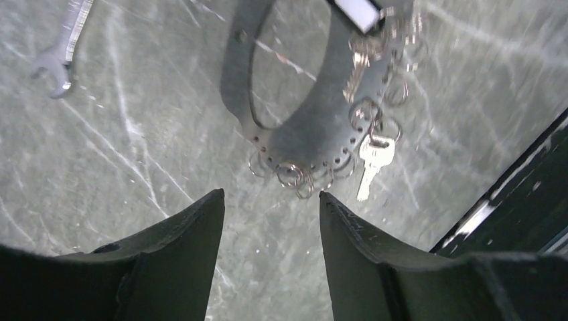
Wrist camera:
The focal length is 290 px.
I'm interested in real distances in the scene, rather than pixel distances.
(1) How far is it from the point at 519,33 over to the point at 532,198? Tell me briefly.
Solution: About 0.120 metres.
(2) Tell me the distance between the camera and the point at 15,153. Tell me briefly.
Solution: 0.259 metres from the camera.
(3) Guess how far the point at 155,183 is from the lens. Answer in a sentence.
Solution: It's roughly 0.250 metres from the lens.
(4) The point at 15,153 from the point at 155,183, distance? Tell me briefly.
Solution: Best guess: 0.135 metres.
